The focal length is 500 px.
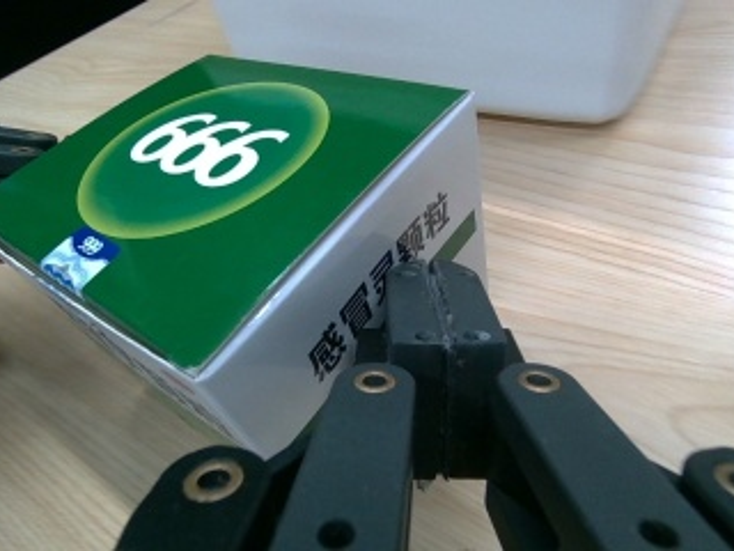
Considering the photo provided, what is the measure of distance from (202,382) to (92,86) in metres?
0.375

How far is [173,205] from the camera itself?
0.357 ft

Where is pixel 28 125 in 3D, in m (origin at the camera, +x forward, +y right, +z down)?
(0.348, -0.231, -0.103)

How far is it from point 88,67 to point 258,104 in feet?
1.231

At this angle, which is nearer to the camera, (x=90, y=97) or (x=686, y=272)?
(x=686, y=272)

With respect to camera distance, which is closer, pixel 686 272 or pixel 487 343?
pixel 487 343

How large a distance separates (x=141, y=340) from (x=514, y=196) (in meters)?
0.143

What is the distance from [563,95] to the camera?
0.195m

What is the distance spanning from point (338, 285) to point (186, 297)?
1.12 inches

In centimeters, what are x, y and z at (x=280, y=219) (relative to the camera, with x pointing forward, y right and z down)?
(9.8, -1.7, -1.1)

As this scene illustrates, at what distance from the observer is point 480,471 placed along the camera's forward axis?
81 mm

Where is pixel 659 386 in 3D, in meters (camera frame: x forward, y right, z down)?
(0.124, 0.075, 0.029)

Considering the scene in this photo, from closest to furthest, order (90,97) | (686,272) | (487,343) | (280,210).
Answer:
(487,343)
(280,210)
(686,272)
(90,97)

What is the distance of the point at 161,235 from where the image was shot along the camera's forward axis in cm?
10.3

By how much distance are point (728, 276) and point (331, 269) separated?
0.127 meters

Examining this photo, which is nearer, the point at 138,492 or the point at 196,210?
the point at 196,210

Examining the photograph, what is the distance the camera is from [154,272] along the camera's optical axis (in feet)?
0.315

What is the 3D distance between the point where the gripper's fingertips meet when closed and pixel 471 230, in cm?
3.1

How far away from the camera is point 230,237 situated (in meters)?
0.095

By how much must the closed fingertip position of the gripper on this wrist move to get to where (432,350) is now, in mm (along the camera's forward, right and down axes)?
(-37, -3, 5)

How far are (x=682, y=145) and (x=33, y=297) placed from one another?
267mm

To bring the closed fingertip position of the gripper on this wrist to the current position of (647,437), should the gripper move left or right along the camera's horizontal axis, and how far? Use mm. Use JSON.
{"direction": "right", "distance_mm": 54}

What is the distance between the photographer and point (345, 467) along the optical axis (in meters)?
0.054

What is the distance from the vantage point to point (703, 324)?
5.24 inches

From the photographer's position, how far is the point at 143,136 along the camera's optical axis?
4.54 inches

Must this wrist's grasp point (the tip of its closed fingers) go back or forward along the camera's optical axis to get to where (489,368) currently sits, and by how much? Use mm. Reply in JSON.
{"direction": "back", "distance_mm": 36}

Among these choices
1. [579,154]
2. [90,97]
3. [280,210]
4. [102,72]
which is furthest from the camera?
[102,72]
